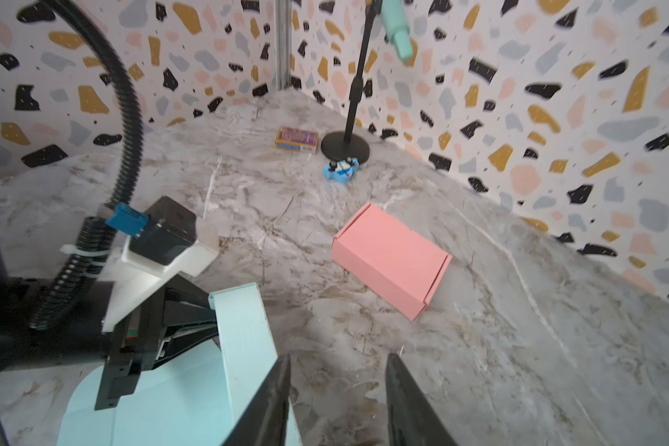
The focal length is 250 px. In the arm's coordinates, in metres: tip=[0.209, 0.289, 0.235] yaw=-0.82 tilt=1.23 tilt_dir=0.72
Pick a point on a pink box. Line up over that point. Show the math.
Pink box: pixel (397, 262)
Where the gripper would land: (313, 439)
Offset right in the image ≈ 0.108 m
Offset up in the image ≈ 0.181 m
Image right, in the arm's axes = (cos(yaw), sin(yaw)) = (cos(-0.82), sin(-0.82)) = (0.682, -0.731)
Image up, in the arm's axes = (-sin(yaw), cos(yaw)) = (0.731, 0.682)
Move = offset right × image right + offset up × image up = 0.108 × (0.682, -0.731) + 0.181 × (0.731, 0.682) = (0.206, 0.044) m
New position = tip + move = (0.209, 0.289) + (0.206, 0.044) = (0.415, 0.333) m
Distance to move = √(0.206² + 0.044²) = 0.211 m
Already lined up (within 0.02 m)? 0.211 ≥ 0.02, so no
